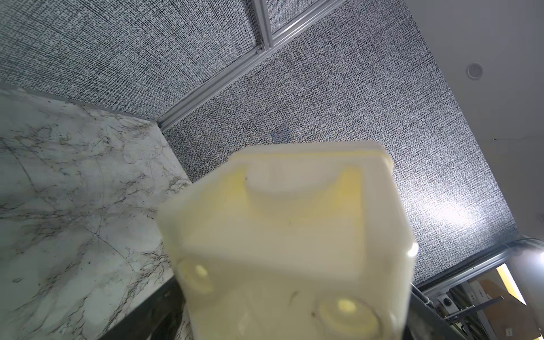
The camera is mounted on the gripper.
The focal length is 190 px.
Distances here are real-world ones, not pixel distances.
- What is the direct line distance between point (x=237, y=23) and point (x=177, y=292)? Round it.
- It's about 63 cm.
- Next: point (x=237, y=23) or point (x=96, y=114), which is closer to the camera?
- That's point (x=96, y=114).
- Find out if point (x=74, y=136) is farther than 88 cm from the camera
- no
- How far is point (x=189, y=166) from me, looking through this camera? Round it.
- The depth is 71 cm.
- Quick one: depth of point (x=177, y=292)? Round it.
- Somewhere near 8 cm.
